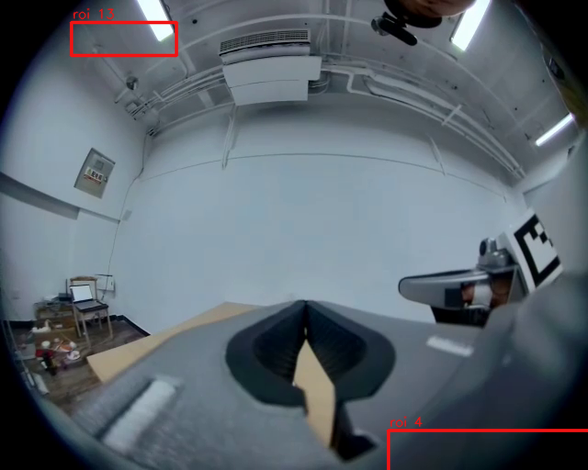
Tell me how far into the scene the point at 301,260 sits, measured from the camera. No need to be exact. approx. 102 centimetres
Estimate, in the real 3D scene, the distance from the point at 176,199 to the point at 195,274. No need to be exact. approx. 76 centimetres
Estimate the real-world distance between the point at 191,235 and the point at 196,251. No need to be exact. approx. 16 centimetres
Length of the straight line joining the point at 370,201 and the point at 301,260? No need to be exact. approx. 77 centimetres
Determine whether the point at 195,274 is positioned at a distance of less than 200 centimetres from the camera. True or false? true
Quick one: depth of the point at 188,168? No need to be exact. approx. 115 centimetres
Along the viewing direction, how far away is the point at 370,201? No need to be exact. approx. 110 centimetres
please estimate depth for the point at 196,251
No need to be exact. approx. 101 centimetres
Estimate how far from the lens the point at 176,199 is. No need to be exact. approx. 109 centimetres
